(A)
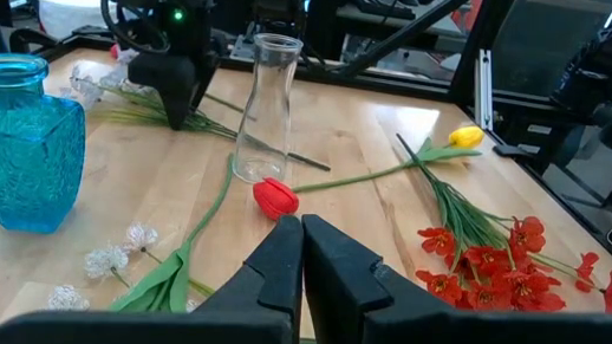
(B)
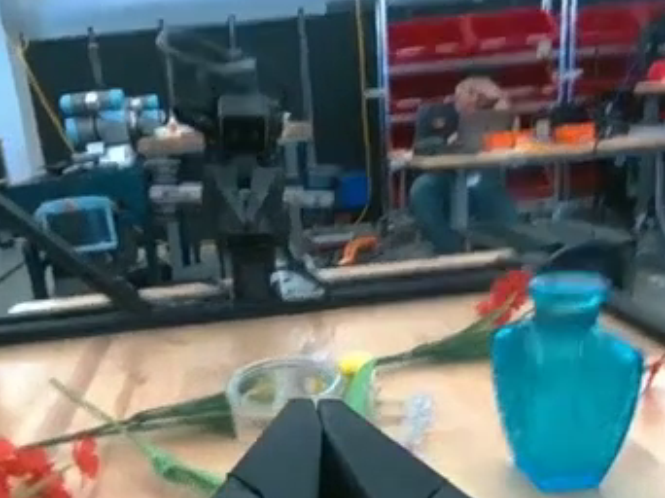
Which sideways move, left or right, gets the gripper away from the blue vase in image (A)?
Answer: right
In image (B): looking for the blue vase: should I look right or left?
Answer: right
